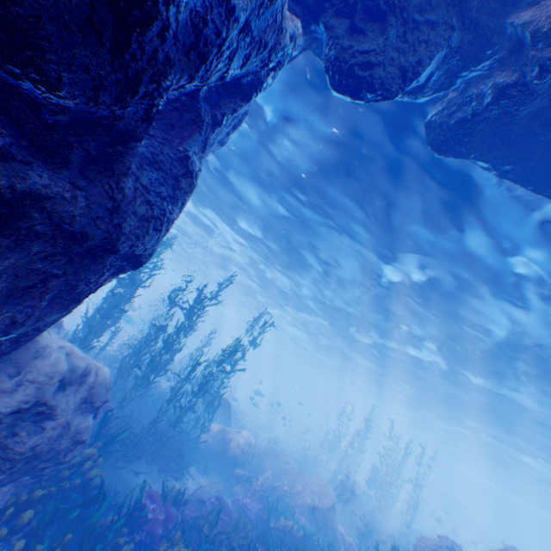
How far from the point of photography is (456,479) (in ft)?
260

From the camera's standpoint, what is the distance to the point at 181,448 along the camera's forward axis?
10852 millimetres

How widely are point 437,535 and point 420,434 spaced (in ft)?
144

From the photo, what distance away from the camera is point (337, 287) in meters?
19.5

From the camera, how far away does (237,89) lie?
467cm

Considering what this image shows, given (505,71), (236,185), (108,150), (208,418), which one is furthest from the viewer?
(236,185)

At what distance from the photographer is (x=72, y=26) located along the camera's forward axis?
1903mm

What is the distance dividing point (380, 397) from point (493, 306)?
3518 centimetres

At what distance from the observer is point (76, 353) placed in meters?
5.74

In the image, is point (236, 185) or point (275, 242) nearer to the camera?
point (236, 185)

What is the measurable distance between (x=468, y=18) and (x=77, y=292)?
24.5ft

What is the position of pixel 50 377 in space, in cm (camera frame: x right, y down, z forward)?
(-386, 175, 472)

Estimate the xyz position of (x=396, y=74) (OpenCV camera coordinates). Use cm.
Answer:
(221, -367, 503)

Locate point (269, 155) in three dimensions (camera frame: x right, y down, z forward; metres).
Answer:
(-0.25, -5.38, 12.34)

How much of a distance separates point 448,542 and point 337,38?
17.6 m

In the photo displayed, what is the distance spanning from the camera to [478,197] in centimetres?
875

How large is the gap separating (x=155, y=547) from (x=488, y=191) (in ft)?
45.0

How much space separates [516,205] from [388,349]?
1813 centimetres

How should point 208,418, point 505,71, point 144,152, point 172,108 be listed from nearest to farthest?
point 144,152 → point 172,108 → point 505,71 → point 208,418

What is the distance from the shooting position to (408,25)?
15.5ft

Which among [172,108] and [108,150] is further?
[172,108]

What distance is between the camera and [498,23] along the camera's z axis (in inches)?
178

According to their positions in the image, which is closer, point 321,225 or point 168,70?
point 168,70
